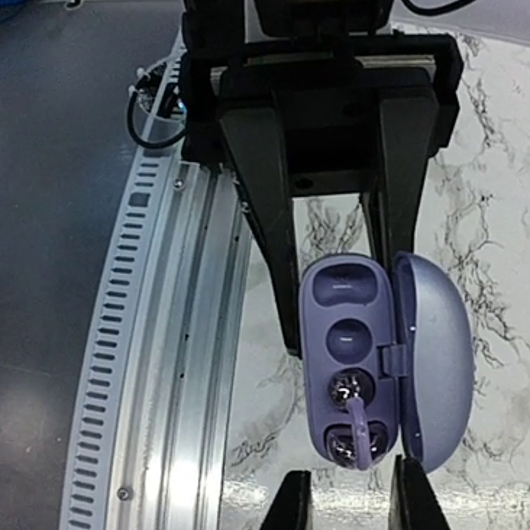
Q: How far are the gripper fingertips from the lid at (435, 332)? Answer in a sentence.
A: It's 4.6 centimeters.
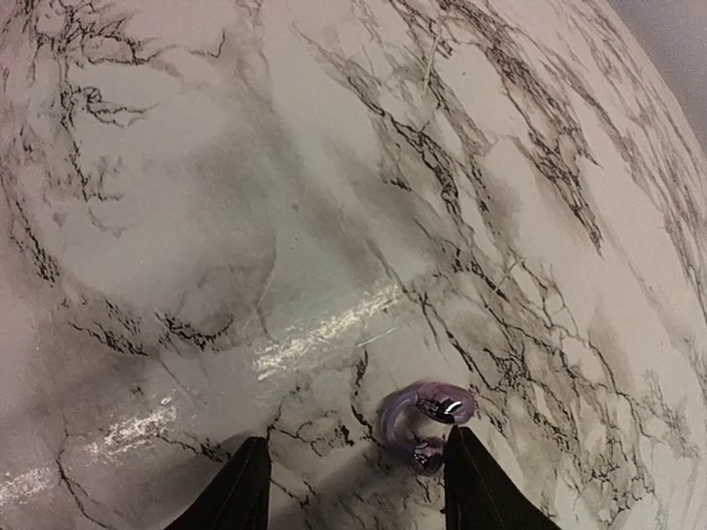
Q: How far are the gripper fingertips from the shiny purple earbud at (447, 403)? Answer in a sentence.
A: It's 3.5 centimeters.
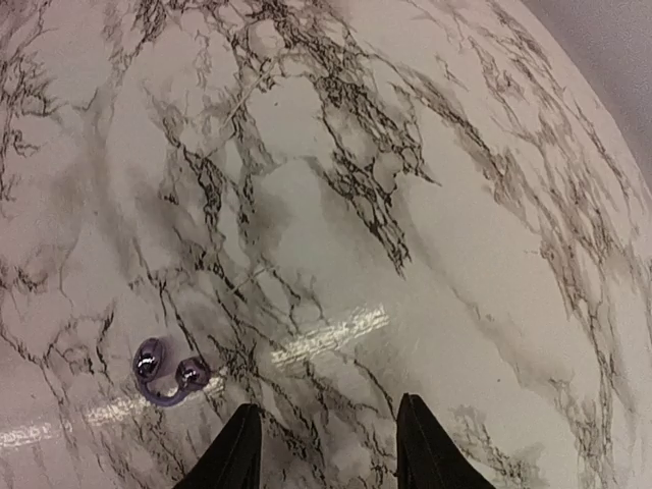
Q: How far are the gripper fingertips from the earbud at (194, 376)? Answer in a sentence.
A: It's 6.6 centimeters.
